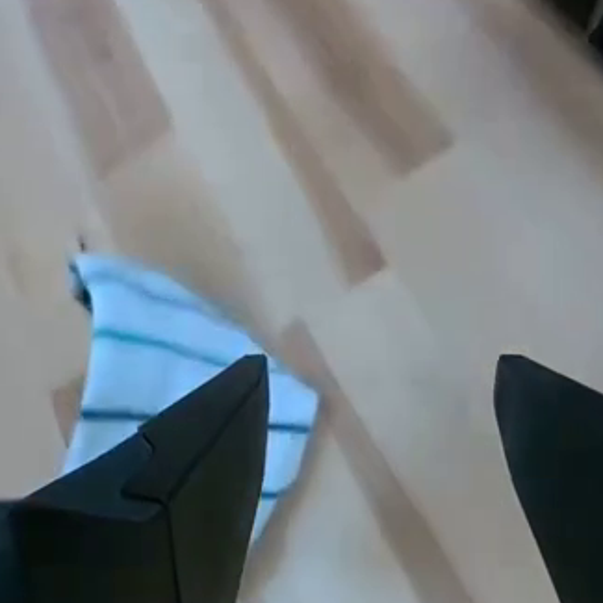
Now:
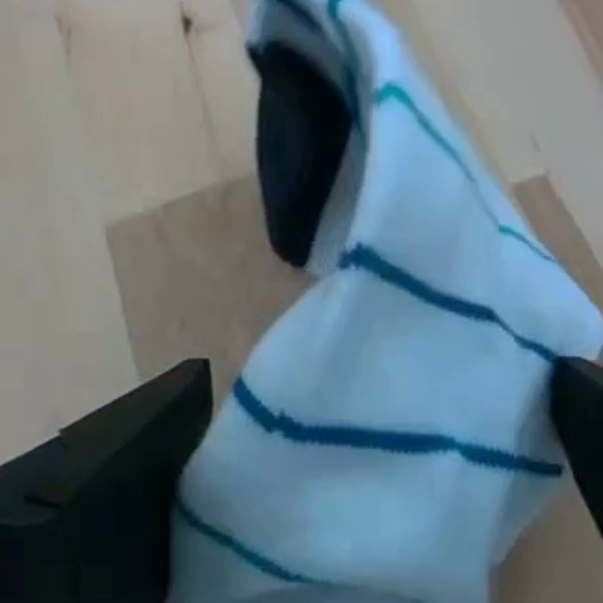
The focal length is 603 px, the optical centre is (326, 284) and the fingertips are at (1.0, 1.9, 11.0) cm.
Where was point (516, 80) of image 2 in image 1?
[281, 253]
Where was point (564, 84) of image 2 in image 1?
[310, 251]
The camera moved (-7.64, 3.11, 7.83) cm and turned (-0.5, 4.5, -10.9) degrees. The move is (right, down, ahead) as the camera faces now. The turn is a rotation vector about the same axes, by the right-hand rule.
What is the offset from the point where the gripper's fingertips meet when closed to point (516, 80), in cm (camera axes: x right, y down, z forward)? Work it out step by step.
Match in image 1: (281, 253)
Lens distortion: small
Without the rotation = (281, 253) rotated by (0.5, -4.5, 10.9) degrees = (241, 235)
Parallax in x = 241 - 516 = -275 px
Pixels from centre = 241 - 326 = -85 px
Depth = (focal length * move right - pixels from centre * move ahead) / parallax = (603 * (-7.64) - (-85) * 7.83) / (-275) = (-4606.92 - (-665.55)) / (-275) = -3941.37 / (-275) = 14.3 cm
Right of the camera = (x - centre x) * depth / focal length = (516 - 326) * 14.3 / 603 = 4.5 cm
Down from the camera = (y - centre y) * depth / focal length = (80 - 284) * 14.3 / 603 = -4.8 cm
From the fingertips = (right, down, depth) - fingertips = (4.5, -4.8, 14.3) - (1.0, 1.9, 11.0) = (3.5, -6.7, 3.3) cm
Would closing now pinch that exact spot? no
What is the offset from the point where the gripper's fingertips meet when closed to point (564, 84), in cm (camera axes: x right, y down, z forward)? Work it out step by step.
Match in image 1: (310, 251)
Lens distortion: small
Without the rotation = (310, 251) rotated by (0.5, -4.5, 10.9) degrees = (270, 239)
Parallax in x = 270 - 564 = -294 px
Pixels from centre = 270 - 326 = -56 px
Depth = (focal length * move right - pixels from centre * move ahead) / parallax = (603 * (-7.64) - (-56) * 7.83) / (-294) = (-4606.92 - (-438.48)) / (-294) = -4168.44 / (-294) = 14.2 cm
Right of the camera = (x - centre x) * depth / focal length = (564 - 326) * 14.2 / 603 = 5.6 cm
Down from the camera = (y - centre y) * depth / focal length = (84 - 284) * 14.2 / 603 = -4.7 cm
From the fingertips = (right, down, depth) - fingertips = (5.6, -4.7, 14.2) - (1.0, 1.9, 11.0) = (4.6, -6.6, 3.2) cm
Would closing now pinch that exact spot? no
